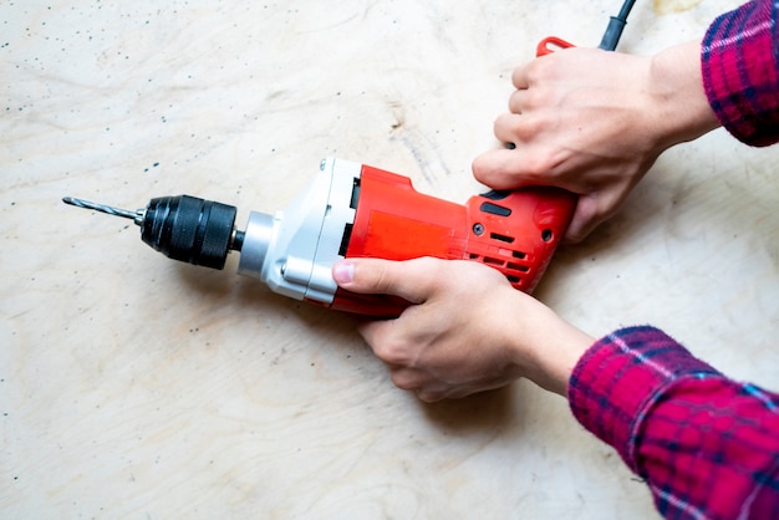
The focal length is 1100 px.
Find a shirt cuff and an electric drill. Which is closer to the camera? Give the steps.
Shirt cuff: pixel (627, 383), depth: about 62.6 cm
Electric drill: pixel (357, 233), depth: about 73.0 cm
Comparison: 62.6 < 73.0
Answer: shirt cuff
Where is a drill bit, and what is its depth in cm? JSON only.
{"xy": [106, 209], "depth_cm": 74.8}
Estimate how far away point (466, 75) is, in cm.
82.6
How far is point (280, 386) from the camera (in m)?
0.796
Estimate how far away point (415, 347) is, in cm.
75.1
